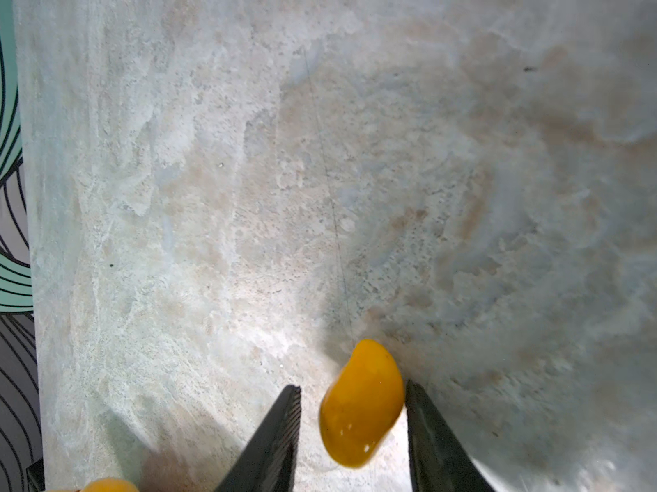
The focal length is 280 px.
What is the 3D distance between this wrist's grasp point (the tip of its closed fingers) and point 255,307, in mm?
59

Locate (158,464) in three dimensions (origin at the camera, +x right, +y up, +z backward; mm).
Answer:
(-115, -139, -200)

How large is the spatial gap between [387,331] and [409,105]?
0.07m

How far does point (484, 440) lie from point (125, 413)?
0.24m

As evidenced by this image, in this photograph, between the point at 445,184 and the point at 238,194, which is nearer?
the point at 445,184

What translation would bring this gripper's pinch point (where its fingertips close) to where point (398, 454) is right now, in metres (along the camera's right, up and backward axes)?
(0.019, -0.022, -0.006)

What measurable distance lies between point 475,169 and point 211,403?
0.552 feet

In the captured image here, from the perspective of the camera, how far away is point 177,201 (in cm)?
15.4

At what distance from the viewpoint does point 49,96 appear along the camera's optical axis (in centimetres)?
22.2

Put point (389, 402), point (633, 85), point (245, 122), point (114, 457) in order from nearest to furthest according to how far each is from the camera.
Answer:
point (633, 85) → point (389, 402) → point (245, 122) → point (114, 457)

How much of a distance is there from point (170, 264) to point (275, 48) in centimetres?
12.1

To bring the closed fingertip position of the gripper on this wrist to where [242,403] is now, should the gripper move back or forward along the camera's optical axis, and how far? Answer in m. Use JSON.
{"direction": "forward", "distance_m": 0.050}

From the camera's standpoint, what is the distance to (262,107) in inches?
4.57

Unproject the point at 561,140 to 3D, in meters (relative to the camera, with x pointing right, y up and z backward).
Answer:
(0.059, 0.025, -0.065)

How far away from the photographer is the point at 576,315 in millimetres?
68

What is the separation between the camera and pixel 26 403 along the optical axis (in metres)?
0.36

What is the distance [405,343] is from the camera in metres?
0.09

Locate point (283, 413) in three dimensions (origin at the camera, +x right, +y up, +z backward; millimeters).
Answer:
(-12, -45, -82)

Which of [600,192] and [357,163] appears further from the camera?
[357,163]

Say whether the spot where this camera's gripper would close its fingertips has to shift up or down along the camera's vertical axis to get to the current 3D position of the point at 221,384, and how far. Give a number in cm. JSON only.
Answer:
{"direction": "down", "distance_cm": 2.0}

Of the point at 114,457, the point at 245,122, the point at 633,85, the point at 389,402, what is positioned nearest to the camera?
the point at 633,85

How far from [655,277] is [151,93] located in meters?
0.21

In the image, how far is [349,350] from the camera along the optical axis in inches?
4.20

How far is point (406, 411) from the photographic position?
95 millimetres

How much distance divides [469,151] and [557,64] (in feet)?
0.09

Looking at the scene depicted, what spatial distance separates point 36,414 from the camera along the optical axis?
0.37 meters

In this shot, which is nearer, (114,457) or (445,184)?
(445,184)
